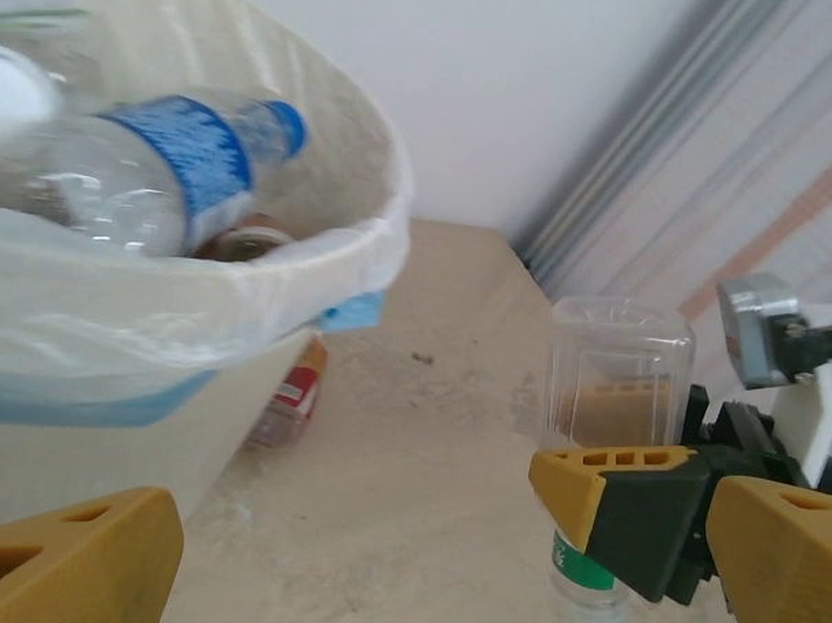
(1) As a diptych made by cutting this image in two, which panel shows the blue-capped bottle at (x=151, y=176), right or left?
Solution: Left
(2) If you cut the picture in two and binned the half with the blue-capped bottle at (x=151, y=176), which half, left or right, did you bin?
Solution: Left
